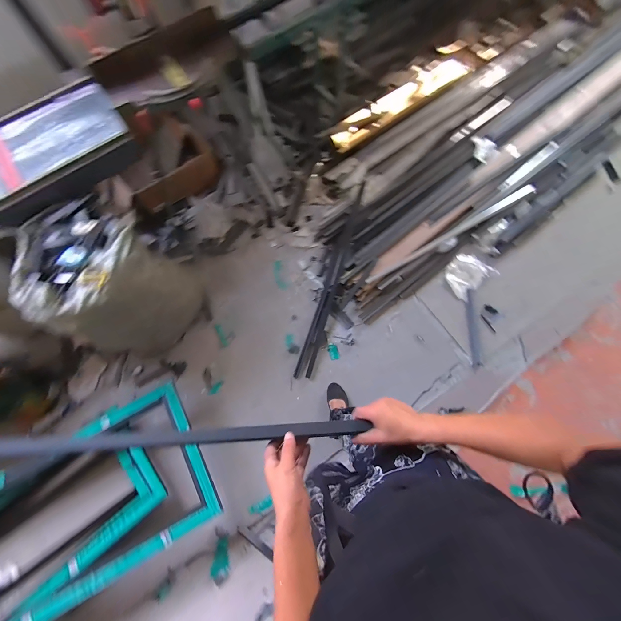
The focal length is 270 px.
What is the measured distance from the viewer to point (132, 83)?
121.1cm

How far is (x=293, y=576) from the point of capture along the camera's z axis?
0.353 metres

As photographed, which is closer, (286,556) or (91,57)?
(286,556)

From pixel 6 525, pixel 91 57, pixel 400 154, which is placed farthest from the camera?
pixel 400 154

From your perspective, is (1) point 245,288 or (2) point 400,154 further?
(2) point 400,154

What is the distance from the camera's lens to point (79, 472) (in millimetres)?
1438

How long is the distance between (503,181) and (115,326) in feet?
7.852

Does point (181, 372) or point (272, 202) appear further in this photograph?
point (272, 202)

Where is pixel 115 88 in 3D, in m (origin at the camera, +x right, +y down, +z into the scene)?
(-0.866, -0.988, 1.216)

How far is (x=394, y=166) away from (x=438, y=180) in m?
0.296

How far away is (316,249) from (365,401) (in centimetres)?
90.2

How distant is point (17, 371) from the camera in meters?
1.271

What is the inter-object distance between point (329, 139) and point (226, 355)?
1.437 meters

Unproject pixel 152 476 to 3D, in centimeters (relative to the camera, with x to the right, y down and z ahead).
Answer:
(-70.7, 74.2, 122.4)

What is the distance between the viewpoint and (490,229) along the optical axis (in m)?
1.582

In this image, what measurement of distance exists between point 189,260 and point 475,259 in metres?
1.666

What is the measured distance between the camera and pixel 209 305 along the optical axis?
154.4 centimetres

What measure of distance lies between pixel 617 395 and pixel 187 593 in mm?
2159

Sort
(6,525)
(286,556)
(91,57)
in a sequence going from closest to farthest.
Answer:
(286,556) < (91,57) < (6,525)

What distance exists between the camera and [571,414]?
4.180ft

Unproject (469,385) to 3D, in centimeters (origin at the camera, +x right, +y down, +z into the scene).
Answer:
(80.0, 37.9, 137.9)

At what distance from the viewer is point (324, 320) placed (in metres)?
1.513

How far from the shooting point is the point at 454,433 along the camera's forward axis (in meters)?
0.431
